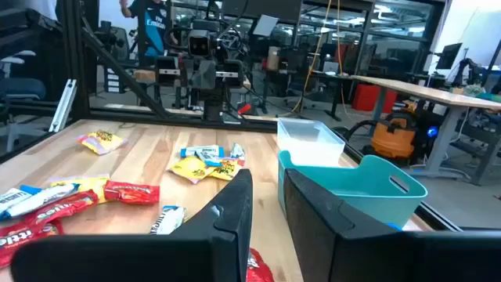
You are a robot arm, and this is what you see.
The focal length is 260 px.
> Which sideways error, right or left from the camera's view, does the yellow candy packet located at x=190, y=168 have when the gripper is the reference?
Left.
> Scanning this image left to right, as in English, would you reach the red candy located at x=129, y=193 before or after the centre?
Before.
> To bring the yellow candy packet located at x=190, y=168 and the gripper together by moving only the gripper, which way should it go in the camera view: right or left?
Left.
> Counting pixel columns from the left edge, does the red candy located at x=129, y=193 come before the middle column?
Yes.
